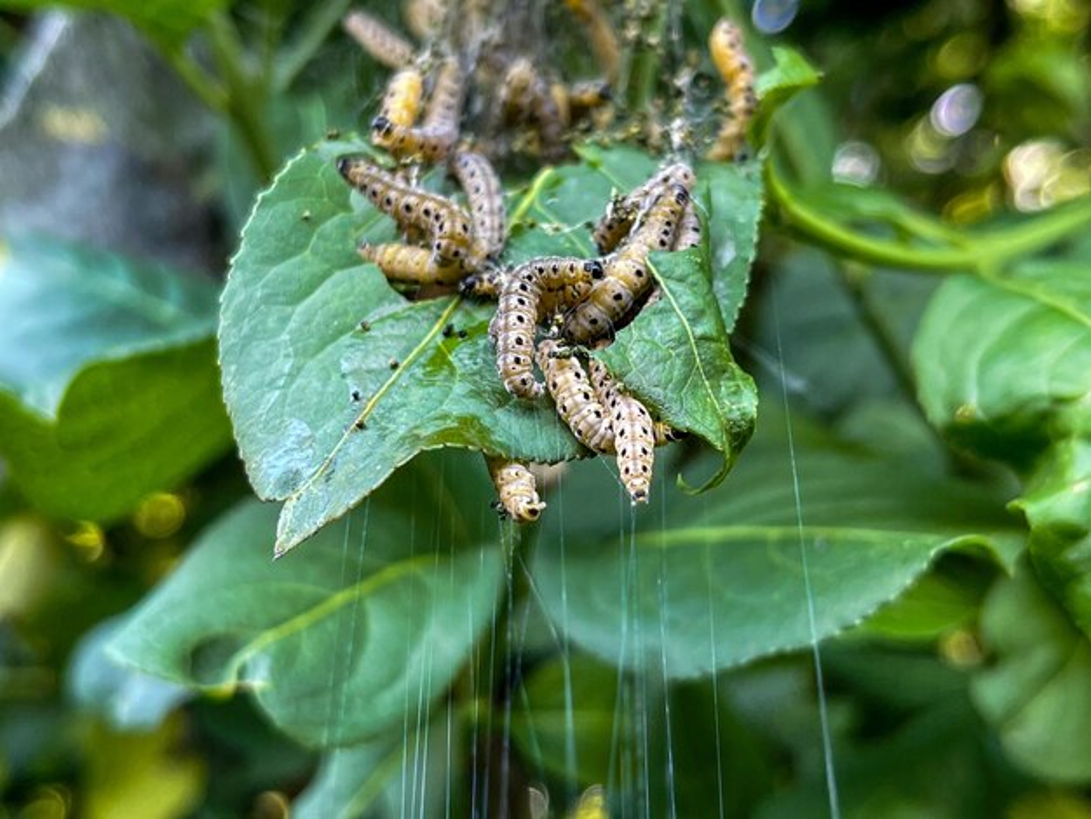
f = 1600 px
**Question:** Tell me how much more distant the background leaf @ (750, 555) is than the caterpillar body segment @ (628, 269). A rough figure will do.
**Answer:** ~4 cm

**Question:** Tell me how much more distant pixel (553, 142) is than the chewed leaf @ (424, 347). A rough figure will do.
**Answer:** ~4 cm

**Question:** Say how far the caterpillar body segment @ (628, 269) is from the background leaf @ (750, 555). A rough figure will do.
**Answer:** ~5 cm

